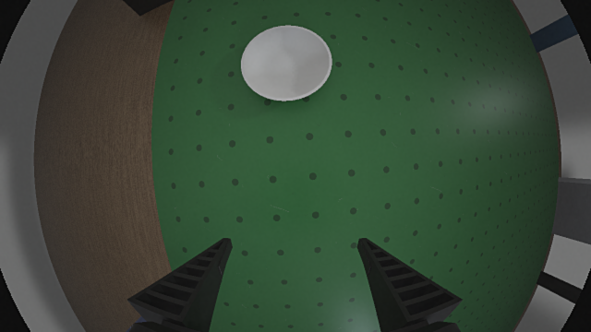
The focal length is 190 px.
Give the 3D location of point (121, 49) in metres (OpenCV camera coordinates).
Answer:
(-1.526, -1.024, 0.987)

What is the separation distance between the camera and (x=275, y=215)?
0.22 m

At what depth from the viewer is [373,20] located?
0.21 meters

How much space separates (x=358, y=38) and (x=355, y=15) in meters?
0.05

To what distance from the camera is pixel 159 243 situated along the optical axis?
999 millimetres

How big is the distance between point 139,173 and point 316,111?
131.0cm

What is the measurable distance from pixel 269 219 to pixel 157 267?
1.40 m

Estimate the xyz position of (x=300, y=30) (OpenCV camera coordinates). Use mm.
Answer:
(6, -164, 196)

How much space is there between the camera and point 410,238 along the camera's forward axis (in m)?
0.22

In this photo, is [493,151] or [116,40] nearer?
[493,151]

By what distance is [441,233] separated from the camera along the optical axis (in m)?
0.22

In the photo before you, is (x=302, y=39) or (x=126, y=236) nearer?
(x=302, y=39)

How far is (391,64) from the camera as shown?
0.709ft

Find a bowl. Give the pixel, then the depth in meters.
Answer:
[286, 63], 0.214 meters

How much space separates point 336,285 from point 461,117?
1.007ft

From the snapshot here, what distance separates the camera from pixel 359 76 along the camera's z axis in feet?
0.71

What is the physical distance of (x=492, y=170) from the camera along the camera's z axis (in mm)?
215

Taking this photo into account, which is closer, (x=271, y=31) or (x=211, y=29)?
(x=271, y=31)
